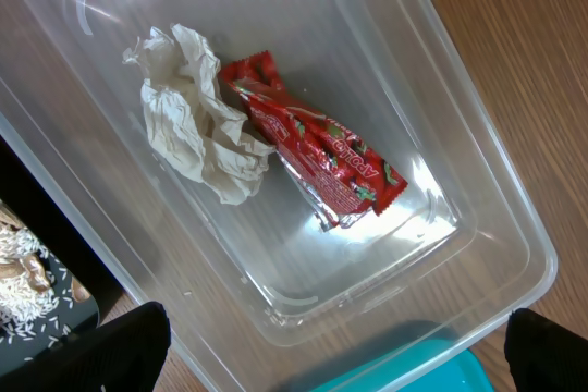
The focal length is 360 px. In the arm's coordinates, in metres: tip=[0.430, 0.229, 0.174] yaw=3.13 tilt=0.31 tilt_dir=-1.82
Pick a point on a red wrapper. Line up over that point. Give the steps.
Red wrapper: at (351, 184)
Where the gripper would land: (321, 211)
Error right in the image ≈ 0.018 m
Error up in the image ≈ 0.021 m
Image right, in the arm's axes = (cos(yaw), sin(yaw)) = (cos(3.13), sin(3.13)) = (-1.000, 0.012)
Image up, in the arm's axes = (-sin(yaw), cos(yaw)) = (-0.012, -1.000)
Move = error right · image right + error up · image up = 0.018 · (-1.000, 0.012) + 0.021 · (-0.012, -1.000) = (-0.018, -0.021) m
Target = tip + move = (0.430, 0.229) + (-0.018, -0.021) = (0.412, 0.208) m
Distance to move = √((-0.018)² + (-0.021)²) = 0.028 m
Lined up to begin with (within 0.02 m)? 0.028 ≥ 0.02, so no
